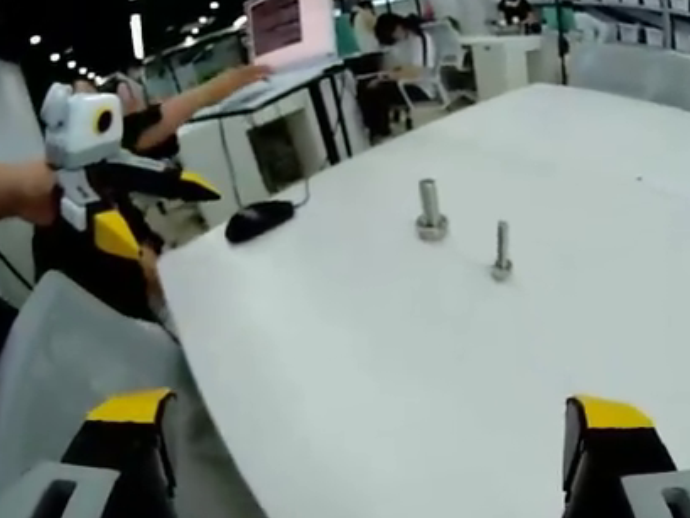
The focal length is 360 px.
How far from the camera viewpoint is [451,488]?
0.586 ft

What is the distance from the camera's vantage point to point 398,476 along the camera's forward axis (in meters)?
0.19

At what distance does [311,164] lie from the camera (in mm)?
2363

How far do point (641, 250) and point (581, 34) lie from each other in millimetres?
3808

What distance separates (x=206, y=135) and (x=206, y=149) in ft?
0.26

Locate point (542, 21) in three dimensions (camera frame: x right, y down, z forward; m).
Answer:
(2.157, -2.598, 2.847)

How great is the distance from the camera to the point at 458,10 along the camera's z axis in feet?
11.83

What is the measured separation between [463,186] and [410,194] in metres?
0.08

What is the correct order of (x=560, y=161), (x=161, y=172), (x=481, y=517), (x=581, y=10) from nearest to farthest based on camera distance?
(x=481, y=517) < (x=161, y=172) < (x=560, y=161) < (x=581, y=10)

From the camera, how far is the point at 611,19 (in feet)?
8.94

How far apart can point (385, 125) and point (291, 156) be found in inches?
27.14

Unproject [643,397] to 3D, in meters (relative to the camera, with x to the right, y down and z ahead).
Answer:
(0.209, 0.101, 0.173)

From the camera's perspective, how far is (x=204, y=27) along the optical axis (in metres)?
3.68

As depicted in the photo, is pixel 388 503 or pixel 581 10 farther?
pixel 581 10

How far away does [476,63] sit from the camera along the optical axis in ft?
9.76

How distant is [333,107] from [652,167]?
1.88m

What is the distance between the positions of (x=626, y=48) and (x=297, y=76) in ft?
3.19

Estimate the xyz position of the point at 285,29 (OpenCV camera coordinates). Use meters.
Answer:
(-0.151, -0.567, 0.751)

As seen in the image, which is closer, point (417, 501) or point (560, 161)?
point (417, 501)

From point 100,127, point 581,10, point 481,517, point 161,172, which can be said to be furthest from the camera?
point 581,10

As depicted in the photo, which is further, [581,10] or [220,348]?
[581,10]

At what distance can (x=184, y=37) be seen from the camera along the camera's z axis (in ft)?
12.03

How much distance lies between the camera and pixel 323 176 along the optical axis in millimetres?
628
